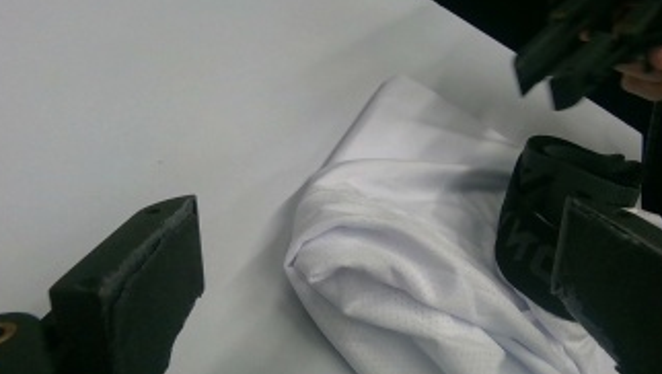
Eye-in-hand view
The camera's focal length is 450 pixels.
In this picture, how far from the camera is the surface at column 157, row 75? Somewhere near 23.3 cm.
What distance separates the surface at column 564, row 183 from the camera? Roughly 20.8 cm from the viewpoint.
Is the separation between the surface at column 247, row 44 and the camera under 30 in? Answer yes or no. yes
